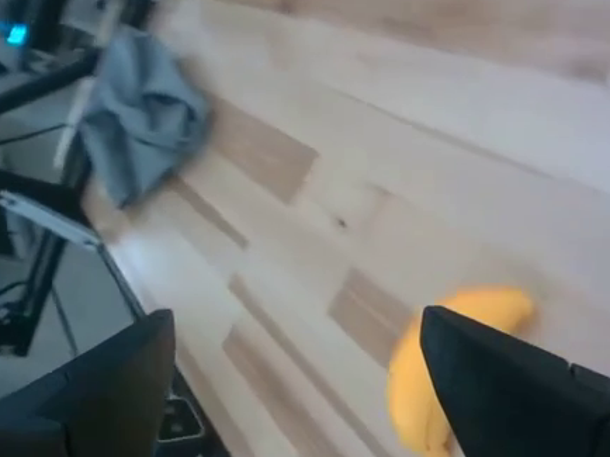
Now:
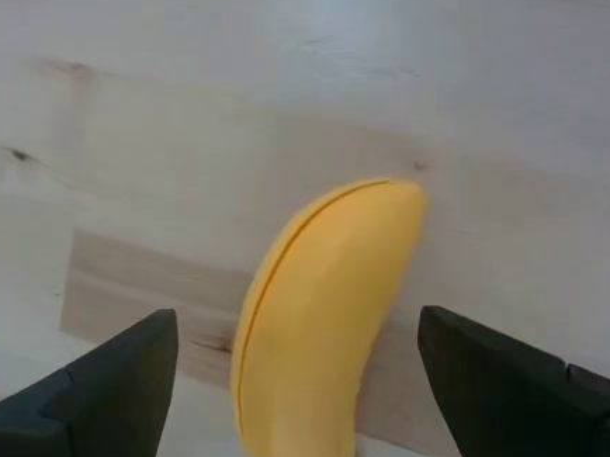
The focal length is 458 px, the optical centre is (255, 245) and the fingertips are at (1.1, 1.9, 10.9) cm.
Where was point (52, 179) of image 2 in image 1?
[352, 239]
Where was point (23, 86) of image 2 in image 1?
[356, 193]
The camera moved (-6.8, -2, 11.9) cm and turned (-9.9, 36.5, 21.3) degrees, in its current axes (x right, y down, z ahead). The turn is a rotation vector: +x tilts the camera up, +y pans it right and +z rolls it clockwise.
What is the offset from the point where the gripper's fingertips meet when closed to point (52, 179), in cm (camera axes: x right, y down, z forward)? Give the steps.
In image 1: (352, 239)
Lens distortion: small, but the shift is too small to rely on once the turn is undone
Depth ≈ 15.2 cm
Right of the camera = (x − centre x) × depth / focal length = (52 − 255) × 15.2 / 458 = -6.7 cm
Down from the camera = (y − centre y) × depth / focal length = (179 − 245) × 15.2 / 458 = -2.2 cm
From the fingertips = (right, down, depth) − fingertips = (-6.7, -2.2, 15.2) − (1.1, 1.9, 10.9) = (-7.8, -4.1, 4.3) cm
Between the fingers? no
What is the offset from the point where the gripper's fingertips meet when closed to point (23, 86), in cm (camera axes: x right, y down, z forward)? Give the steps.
In image 1: (356, 193)
Lens distortion: small
Corrected for the turn = (356, 193) rotated by (9.9, -36.5, -21.3) degrees = (7, 123)
Parallax in y = 123 − 86 = 37 px
Pixels from centre = 123 − 245 = -122 px
Depth = (focal length × move down − pixels from centre × move ahead) / parallax = (458 × (-2) − (-122) × 11.9) / 37 = (-916 − (-1451.8)) / 37 = 535.8 / 37 = 14.5 cm
Right of the camera = (x − centre x) × depth / focal length = (23 − 255) × 14.5 / 458 = -7.3 cm
Down from the camera = (y − centre y) × depth / focal length = (86 − 245) × 14.5 / 458 = -5.0 cm
From the fingertips = (right, down, depth) − fingertips = (-7.3, -5.0, 14.5) − (1.1, 1.9, 10.9) = (-8.4, -6.9, 3.6) cm
Between the fingers? no
